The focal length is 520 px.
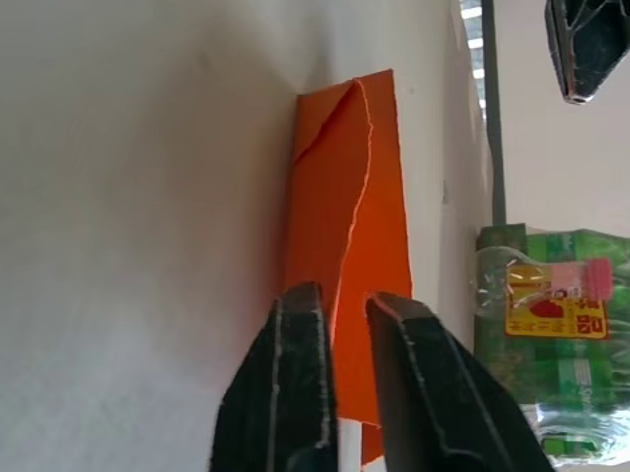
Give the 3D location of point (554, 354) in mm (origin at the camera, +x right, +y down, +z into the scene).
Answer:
(202, 100, 438)

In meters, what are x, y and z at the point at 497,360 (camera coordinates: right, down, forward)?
(0.160, 0.110, 0.457)

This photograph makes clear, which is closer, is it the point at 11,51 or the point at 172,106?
the point at 11,51

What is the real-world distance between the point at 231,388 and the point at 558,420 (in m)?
0.43

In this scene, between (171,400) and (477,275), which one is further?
(477,275)

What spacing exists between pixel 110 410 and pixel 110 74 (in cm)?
6.4

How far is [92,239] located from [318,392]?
0.173 ft

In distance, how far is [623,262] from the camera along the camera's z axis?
453mm

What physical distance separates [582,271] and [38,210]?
47.1 cm

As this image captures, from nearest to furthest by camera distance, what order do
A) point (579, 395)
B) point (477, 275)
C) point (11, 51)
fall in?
1. point (11, 51)
2. point (579, 395)
3. point (477, 275)

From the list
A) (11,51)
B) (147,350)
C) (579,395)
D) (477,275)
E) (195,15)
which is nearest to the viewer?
(11,51)

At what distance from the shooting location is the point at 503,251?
1.658 ft

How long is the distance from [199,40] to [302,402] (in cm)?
10.0

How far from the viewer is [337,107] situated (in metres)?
0.16

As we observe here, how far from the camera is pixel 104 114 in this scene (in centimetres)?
9.8

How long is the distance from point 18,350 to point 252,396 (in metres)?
0.04

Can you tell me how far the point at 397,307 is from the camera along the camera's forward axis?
8.7 cm

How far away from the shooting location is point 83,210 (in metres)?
0.09

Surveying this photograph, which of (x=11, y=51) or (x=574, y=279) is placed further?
(x=574, y=279)

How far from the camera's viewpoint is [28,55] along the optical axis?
8.4cm

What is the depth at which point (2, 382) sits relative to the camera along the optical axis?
0.08 meters

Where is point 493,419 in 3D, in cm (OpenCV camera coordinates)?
(2.2, 2.3, 6.4)

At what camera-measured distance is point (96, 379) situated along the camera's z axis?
9.2 centimetres
